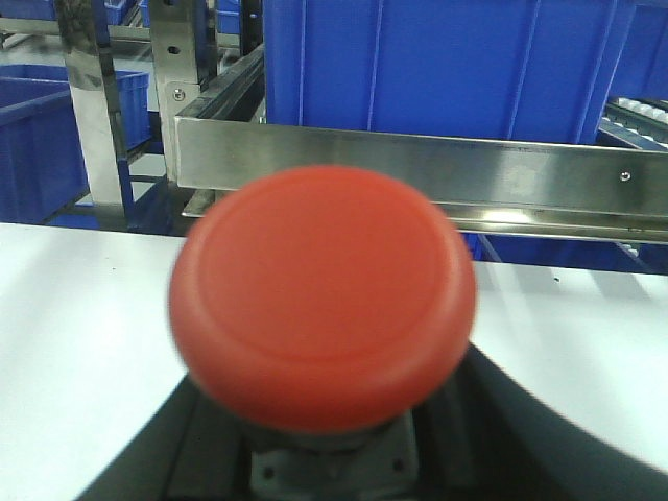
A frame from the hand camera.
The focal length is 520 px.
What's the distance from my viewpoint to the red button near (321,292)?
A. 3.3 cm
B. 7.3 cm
B

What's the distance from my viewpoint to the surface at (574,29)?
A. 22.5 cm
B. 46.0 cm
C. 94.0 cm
B

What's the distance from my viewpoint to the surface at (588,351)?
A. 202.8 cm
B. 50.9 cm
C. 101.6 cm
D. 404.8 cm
B

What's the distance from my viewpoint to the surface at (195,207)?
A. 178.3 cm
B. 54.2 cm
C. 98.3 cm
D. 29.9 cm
B

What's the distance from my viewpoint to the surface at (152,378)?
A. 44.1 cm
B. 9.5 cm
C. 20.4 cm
A

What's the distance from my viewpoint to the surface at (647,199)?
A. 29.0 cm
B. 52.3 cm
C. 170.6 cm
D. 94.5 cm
B

